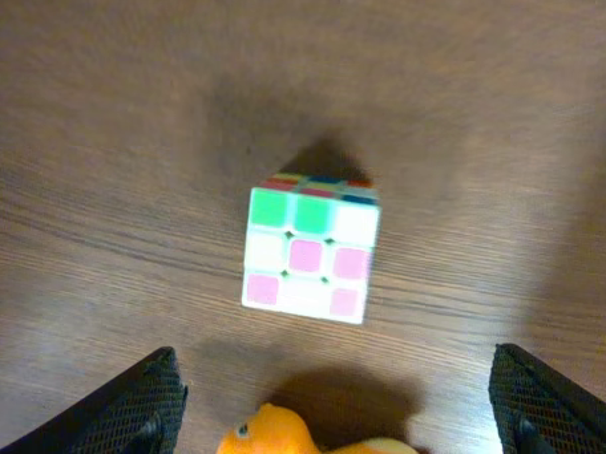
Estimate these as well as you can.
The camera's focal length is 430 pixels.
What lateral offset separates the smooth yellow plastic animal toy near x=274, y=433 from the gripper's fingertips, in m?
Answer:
0.037 m left
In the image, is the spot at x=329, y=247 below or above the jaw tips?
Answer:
above
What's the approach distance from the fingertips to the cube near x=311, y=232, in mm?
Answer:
96 mm
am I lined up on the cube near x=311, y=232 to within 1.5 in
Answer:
yes
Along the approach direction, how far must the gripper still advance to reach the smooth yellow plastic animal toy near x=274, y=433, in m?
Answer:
0.092 m
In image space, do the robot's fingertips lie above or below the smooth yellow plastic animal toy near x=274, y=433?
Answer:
above
